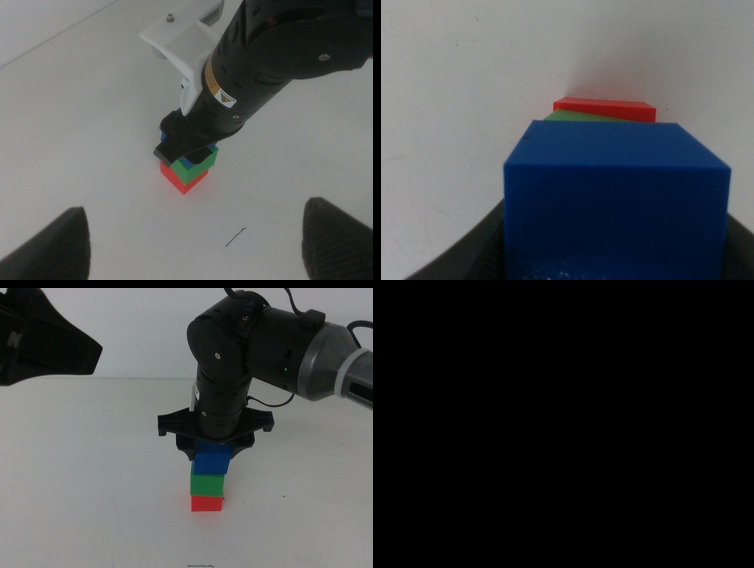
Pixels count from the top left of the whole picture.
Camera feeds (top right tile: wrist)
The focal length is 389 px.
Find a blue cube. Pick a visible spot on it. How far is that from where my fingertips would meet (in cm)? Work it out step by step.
Where the fingertips would meet: at (602, 231), depth ≈ 11.9 cm
Blue cube: at (616, 195), depth ≈ 8.6 cm
Forward = object depth - fingertip depth = 8.6 - 11.9 = -3.3 cm
Right of the fingertips ≈ 0.1 cm
Down from the fingertips ≈ -1.7 cm
Straight-line distance = √(forward² + right² + down²) = √((-3.3)² + 0.1² + (-1.7)²) = 3.7 cm
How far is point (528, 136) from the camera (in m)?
0.111
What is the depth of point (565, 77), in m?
0.231
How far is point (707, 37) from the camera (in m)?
0.226
